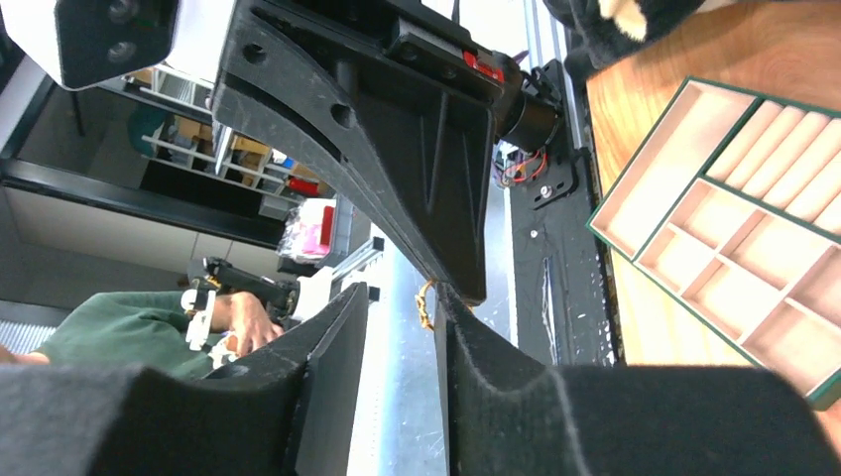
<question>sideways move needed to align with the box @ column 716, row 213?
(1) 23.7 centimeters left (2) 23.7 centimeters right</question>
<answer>(2) 23.7 centimeters right</answer>
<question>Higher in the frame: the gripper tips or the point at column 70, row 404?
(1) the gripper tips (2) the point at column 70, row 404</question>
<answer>(1) the gripper tips</answer>
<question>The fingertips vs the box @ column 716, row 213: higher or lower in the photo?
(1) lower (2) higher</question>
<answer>(1) lower</answer>
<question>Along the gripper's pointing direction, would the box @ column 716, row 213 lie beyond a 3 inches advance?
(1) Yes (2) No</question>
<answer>(1) Yes</answer>
